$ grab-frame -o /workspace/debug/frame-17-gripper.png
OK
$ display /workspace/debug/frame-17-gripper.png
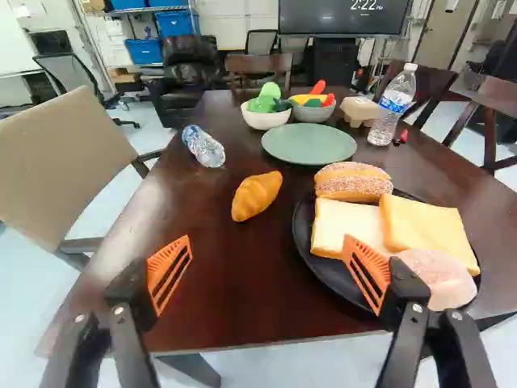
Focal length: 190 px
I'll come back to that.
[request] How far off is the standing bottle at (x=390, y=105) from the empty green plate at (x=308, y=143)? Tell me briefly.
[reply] 216 millimeters or so.
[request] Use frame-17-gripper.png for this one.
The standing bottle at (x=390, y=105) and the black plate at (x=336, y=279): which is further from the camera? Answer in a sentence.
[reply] I'd go with the standing bottle.
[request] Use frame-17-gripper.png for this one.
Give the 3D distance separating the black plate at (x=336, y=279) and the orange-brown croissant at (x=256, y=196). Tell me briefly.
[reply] 170 millimeters
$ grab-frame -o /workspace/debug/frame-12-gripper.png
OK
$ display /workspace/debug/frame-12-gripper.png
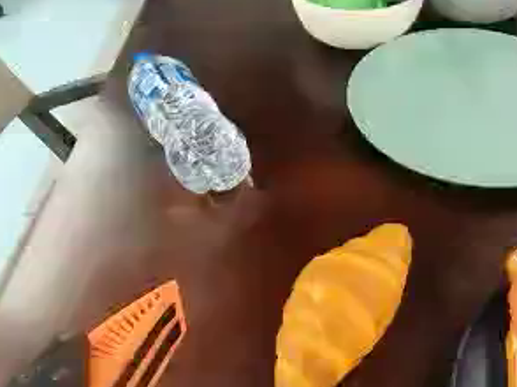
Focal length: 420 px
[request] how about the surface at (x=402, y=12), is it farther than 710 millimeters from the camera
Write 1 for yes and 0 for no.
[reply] 0
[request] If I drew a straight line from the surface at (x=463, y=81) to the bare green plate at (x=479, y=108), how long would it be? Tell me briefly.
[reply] ~46 millimeters
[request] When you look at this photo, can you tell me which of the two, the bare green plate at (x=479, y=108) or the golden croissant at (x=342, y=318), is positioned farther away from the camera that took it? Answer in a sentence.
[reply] The bare green plate is the more distant one.
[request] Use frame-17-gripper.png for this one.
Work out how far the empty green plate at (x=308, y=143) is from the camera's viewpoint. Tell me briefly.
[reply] Roughly 533 millimeters from the viewpoint.
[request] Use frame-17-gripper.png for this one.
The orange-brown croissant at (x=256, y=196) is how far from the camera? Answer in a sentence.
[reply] It's 321 millimeters away.
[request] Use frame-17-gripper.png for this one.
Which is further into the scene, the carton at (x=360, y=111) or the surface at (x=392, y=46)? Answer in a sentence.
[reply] The surface at (x=392, y=46) is further away.
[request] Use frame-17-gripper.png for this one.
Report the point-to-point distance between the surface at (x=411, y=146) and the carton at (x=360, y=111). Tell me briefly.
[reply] Estimated: 184 millimeters.
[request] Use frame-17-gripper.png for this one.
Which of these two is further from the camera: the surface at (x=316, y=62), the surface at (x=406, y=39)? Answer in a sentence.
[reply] The surface at (x=406, y=39) sits farther back.
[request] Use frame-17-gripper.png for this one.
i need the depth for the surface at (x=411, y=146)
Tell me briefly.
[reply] Around 528 millimeters.
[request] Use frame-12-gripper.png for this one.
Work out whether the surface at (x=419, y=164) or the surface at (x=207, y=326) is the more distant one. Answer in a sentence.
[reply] The more distant is the surface at (x=419, y=164).
